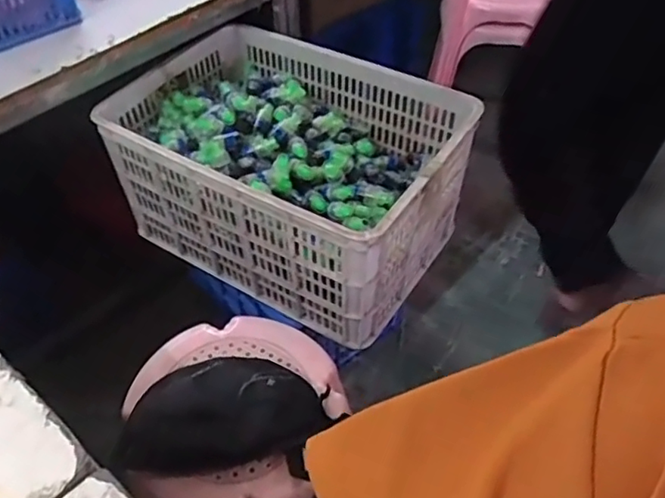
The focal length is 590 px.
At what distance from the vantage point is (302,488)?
778mm

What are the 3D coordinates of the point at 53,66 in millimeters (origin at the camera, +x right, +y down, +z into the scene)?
(-501, -327, 1057)

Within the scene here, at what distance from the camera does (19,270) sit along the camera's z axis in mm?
1243

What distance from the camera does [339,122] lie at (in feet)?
4.121

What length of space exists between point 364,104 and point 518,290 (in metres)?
0.704

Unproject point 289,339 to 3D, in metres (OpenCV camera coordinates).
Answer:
(-0.071, 0.148, 0.955)

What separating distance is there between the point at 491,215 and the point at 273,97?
91.6 cm

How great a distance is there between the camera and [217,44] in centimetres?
140.2

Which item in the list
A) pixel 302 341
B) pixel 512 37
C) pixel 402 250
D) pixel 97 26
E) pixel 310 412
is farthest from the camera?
pixel 512 37

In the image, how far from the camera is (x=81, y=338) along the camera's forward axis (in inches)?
49.81

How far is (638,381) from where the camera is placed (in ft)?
0.547

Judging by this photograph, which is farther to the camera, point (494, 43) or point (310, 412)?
point (494, 43)

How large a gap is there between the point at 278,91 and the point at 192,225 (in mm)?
351

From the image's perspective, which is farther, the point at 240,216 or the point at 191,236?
the point at 191,236

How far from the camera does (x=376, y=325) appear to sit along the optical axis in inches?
45.36

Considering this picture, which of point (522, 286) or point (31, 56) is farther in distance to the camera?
point (522, 286)

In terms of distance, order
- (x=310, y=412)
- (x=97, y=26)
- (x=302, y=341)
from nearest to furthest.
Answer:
(x=310, y=412) < (x=302, y=341) < (x=97, y=26)

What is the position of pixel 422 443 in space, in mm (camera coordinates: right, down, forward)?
(38, 83, 250)

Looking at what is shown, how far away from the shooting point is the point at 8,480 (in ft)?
1.720

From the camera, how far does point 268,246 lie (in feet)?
3.467

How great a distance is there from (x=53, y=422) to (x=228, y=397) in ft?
0.984

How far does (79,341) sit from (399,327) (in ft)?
2.532
